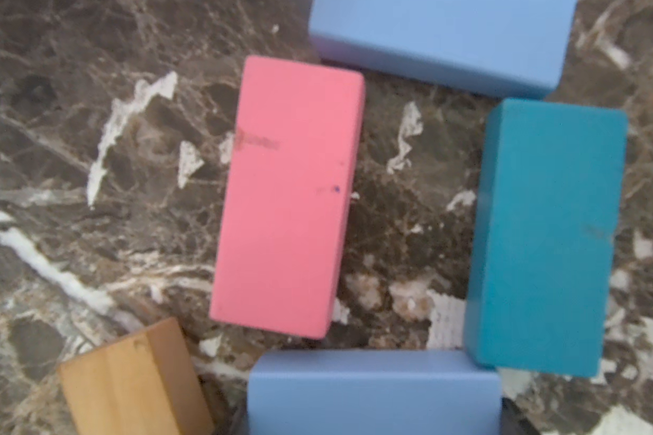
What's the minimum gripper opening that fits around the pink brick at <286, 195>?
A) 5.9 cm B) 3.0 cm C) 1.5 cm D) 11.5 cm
B
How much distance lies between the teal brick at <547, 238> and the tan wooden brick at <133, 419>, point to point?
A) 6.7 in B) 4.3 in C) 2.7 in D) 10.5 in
B
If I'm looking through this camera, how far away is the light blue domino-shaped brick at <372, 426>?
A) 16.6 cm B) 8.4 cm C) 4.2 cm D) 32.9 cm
B
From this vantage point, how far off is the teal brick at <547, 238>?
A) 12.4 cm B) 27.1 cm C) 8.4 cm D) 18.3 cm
C
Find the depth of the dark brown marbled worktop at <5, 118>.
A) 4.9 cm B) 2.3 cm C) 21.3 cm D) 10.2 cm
D
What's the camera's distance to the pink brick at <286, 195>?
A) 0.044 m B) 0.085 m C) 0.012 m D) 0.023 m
B
